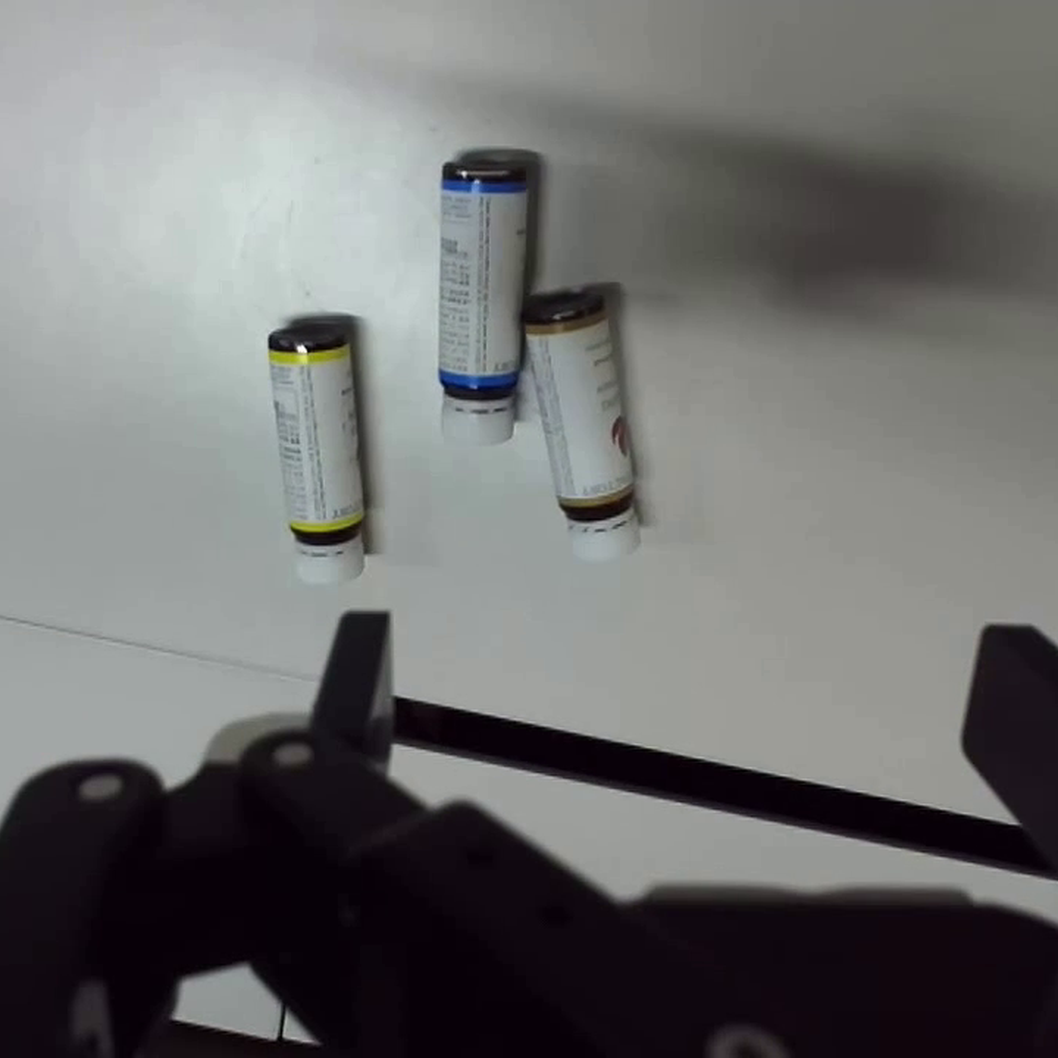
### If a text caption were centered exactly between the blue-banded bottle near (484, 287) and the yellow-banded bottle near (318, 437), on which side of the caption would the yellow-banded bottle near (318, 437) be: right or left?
Left

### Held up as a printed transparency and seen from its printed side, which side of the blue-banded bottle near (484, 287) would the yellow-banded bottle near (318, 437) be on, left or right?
Left

